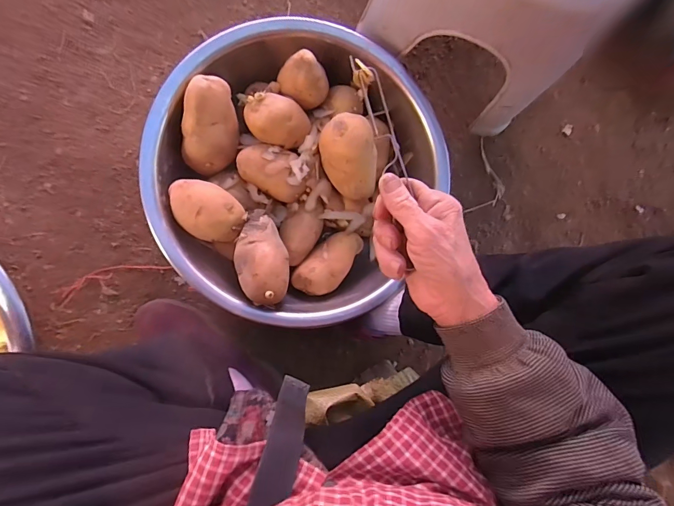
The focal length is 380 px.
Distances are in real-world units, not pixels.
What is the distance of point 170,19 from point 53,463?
1.924 feet

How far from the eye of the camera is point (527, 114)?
0.672m

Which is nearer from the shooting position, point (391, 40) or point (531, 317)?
point (531, 317)

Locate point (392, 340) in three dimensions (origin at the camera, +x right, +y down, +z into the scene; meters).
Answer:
(0.096, 0.151, 0.657)

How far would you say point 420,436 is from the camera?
318mm

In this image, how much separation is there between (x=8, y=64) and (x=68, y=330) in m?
0.398

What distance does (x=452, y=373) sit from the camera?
1.034 feet

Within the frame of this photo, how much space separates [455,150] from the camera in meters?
0.658

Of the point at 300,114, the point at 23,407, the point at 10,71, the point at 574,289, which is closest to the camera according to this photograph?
the point at 23,407

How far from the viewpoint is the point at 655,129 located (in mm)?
704

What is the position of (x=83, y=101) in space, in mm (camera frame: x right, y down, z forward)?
(-375, -225, 561)

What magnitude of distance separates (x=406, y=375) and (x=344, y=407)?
0.316 ft

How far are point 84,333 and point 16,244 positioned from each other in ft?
0.533

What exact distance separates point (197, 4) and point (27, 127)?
1.016ft

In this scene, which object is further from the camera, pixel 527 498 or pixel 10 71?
pixel 10 71

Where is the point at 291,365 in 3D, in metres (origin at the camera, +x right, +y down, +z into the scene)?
(-0.074, 0.181, 0.612)

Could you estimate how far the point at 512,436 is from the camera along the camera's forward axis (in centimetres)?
27.5

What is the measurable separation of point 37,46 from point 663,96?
1.048m

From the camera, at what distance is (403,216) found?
0.294 metres

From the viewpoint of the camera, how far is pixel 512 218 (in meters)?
0.672

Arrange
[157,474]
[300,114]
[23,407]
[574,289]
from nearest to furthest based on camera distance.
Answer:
[23,407], [157,474], [574,289], [300,114]

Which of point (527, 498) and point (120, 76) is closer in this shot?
point (527, 498)

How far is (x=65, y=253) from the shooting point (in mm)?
571
